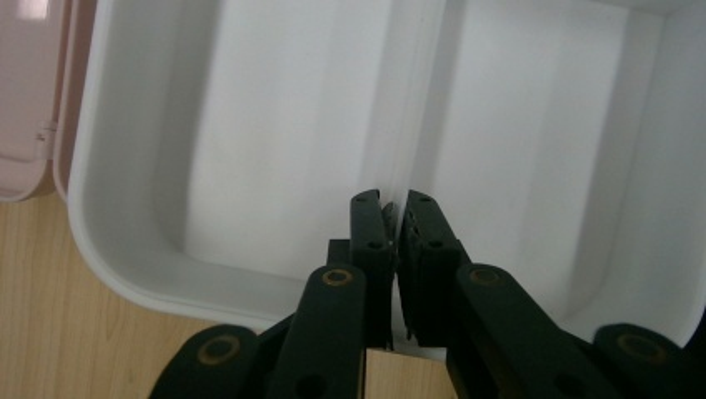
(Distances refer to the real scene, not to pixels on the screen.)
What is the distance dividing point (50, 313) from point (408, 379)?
0.324 m

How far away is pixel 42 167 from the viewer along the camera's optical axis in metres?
0.190

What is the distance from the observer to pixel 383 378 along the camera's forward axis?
11.37 inches

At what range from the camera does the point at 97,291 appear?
320mm

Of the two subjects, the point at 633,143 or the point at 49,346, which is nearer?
the point at 633,143

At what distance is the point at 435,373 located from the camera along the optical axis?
0.284 metres

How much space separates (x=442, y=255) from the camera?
7.8 centimetres

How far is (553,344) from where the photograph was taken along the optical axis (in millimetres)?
55

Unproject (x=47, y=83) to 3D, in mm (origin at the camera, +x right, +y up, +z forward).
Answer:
(-190, 72, 224)

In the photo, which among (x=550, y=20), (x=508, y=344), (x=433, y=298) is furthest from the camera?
(x=550, y=20)

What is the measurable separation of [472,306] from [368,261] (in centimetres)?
2.4

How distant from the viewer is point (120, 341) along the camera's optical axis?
317 millimetres

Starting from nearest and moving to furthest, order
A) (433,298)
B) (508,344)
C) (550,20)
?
(508,344)
(433,298)
(550,20)

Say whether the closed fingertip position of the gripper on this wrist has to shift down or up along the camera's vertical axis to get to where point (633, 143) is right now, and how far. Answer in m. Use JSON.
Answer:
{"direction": "up", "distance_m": 0.034}

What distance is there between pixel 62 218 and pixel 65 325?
3.80 inches

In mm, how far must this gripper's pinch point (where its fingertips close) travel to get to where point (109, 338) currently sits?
328

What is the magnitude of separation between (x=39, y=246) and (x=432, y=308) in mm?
390

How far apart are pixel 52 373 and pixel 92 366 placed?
0.040 meters

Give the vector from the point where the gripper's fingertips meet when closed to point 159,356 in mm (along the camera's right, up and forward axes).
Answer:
(-179, -132, 200)

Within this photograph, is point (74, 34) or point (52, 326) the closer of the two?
point (74, 34)

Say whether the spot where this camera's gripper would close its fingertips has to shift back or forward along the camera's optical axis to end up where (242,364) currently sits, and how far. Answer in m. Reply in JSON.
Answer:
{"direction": "back", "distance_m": 0.058}

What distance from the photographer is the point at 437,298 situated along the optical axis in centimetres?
8.0

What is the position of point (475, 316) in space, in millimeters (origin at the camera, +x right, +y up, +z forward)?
(22, -21, 63)

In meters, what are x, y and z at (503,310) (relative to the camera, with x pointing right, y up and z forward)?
(0.027, -0.020, 0.063)

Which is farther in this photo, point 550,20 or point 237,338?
point 550,20

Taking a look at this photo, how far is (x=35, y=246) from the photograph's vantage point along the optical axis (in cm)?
32.6

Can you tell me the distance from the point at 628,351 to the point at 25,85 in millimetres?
318
